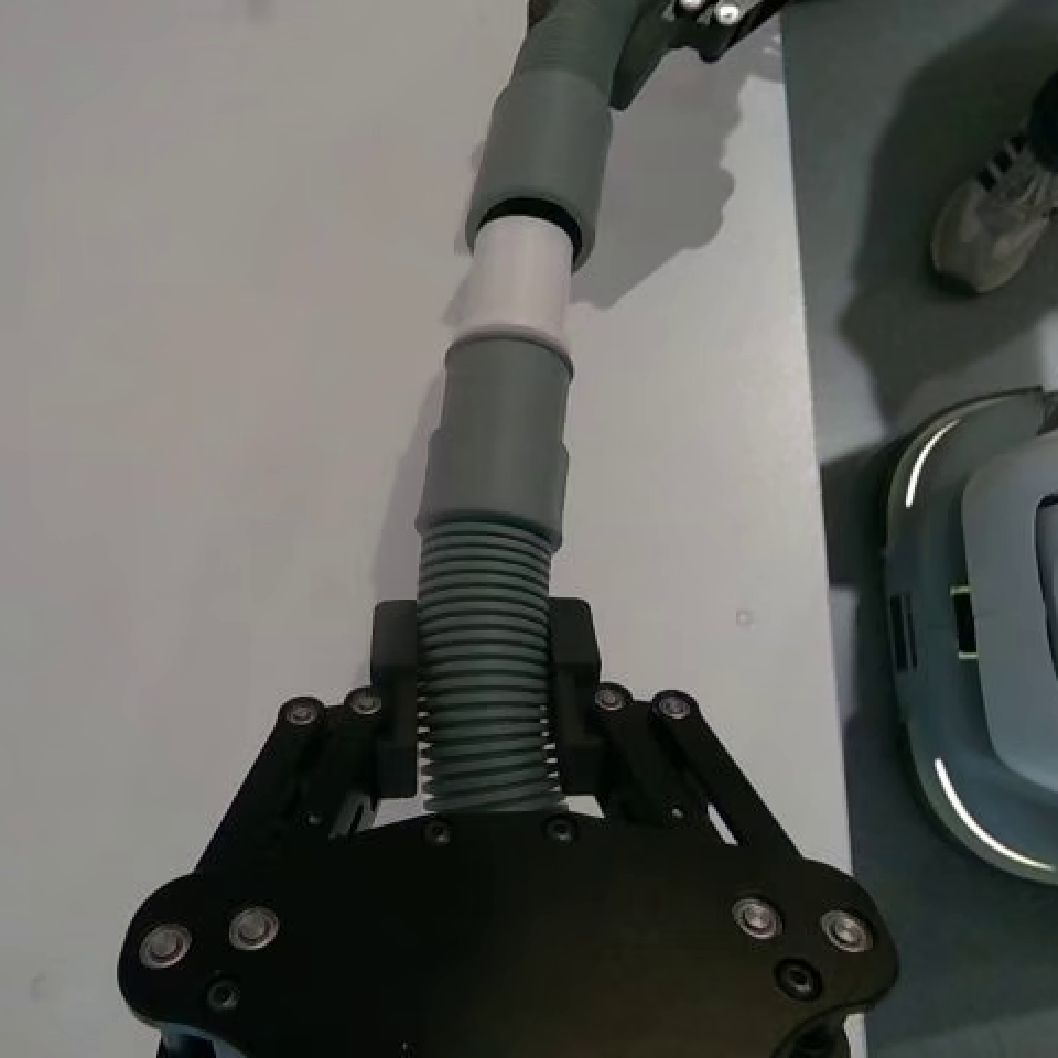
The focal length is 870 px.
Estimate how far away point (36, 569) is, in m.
0.288
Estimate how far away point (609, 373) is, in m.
0.281
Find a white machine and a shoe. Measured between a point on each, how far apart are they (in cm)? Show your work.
White machine: pixel (1021, 494), depth: about 65.7 cm
Shoe: pixel (997, 214), depth: about 90.4 cm
Gap across the image: about 33.5 cm
Depth gap = 90.4 - 65.7 = 24.7 cm
Straight-line distance = sqrt(gap across the image^2 + depth gap^2) = sqrt(33.5^2 + 24.7^2) = 41.6 cm
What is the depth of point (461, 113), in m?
0.302
